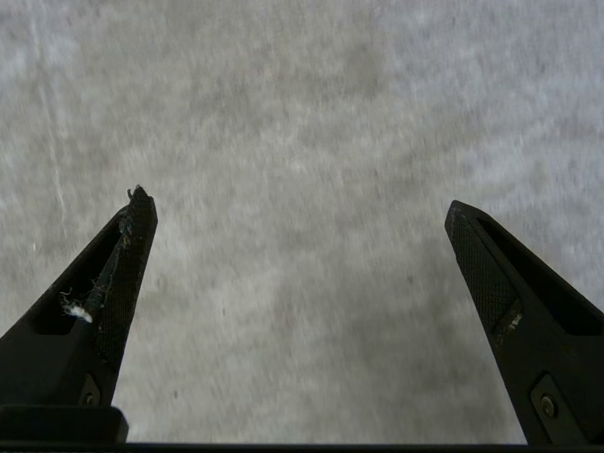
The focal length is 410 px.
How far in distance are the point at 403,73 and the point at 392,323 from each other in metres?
0.199

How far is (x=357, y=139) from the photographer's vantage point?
1.074 ft

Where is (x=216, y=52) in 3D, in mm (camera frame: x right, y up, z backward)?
(-66, 132, -307)

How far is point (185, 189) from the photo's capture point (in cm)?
31.6

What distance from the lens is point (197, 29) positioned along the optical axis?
304 millimetres

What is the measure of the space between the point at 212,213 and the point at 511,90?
0.248 metres

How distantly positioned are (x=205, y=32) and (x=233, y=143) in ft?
0.280

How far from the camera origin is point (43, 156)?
301 millimetres

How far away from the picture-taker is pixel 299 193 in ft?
1.080

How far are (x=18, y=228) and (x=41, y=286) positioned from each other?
51 mm

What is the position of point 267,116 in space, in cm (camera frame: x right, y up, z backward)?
(-2.7, 8.5, -31.8)

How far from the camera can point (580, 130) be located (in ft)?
1.061

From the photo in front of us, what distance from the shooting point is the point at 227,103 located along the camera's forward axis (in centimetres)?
31.2

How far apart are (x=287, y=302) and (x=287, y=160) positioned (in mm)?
116

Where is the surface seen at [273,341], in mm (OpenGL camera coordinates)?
(-25, -96, -339)

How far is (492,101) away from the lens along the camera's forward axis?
0.322m

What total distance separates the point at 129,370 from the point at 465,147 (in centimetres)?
33.0

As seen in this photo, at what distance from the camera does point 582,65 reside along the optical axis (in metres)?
0.317
